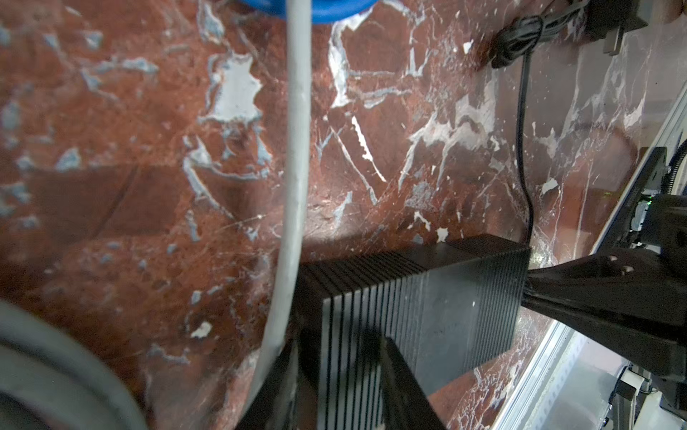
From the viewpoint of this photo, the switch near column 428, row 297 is 4 inches away.
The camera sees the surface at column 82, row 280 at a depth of 3 inches.
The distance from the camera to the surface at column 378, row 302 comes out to 4 inches.
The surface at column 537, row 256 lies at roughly 9 inches from the camera.
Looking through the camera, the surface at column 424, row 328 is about 4 inches away.
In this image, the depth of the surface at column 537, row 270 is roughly 7 inches.
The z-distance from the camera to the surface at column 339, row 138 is 4 inches.
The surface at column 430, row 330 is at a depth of 4 inches.
